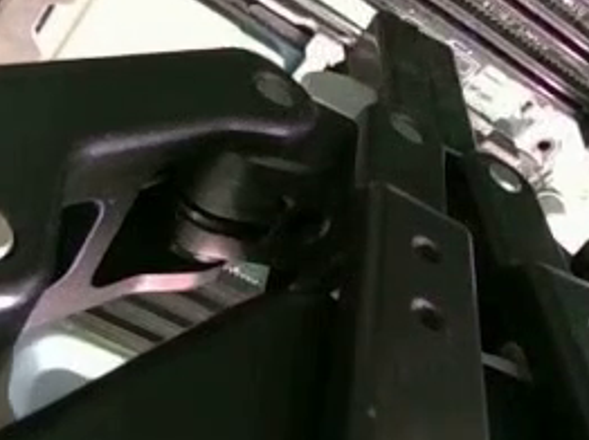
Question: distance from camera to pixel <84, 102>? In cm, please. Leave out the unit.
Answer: 9

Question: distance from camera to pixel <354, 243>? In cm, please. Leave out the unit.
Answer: 9

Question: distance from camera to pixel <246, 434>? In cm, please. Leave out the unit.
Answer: 7

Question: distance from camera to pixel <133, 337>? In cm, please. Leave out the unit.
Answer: 25

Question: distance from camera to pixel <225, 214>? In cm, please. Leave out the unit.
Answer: 11

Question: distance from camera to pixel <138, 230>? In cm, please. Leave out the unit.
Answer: 11

